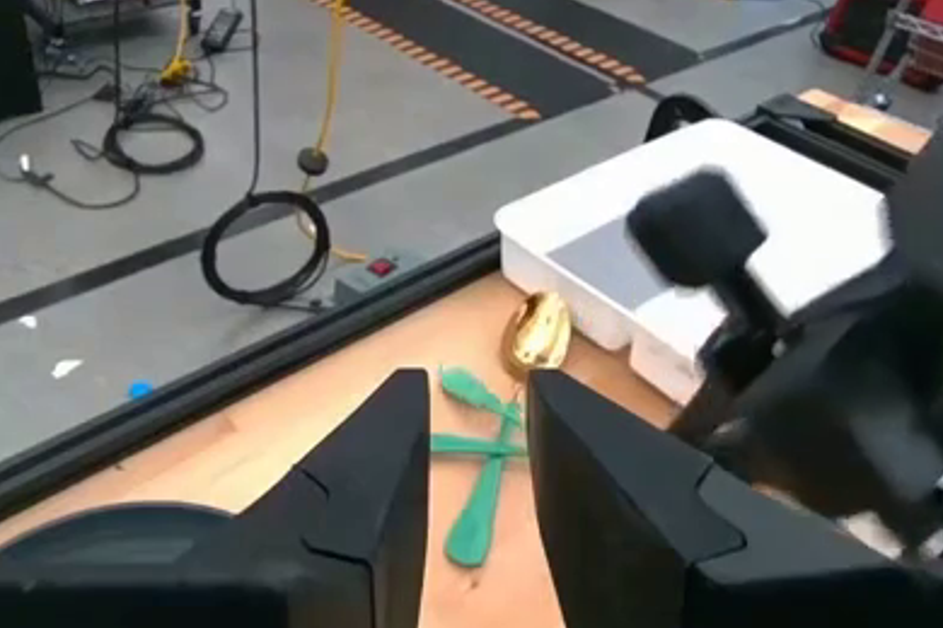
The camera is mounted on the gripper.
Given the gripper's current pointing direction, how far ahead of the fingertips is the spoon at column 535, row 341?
35.7 centimetres
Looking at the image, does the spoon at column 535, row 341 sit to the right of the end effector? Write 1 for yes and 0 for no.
1
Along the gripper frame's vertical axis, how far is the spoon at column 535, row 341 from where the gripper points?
15.3 centimetres down
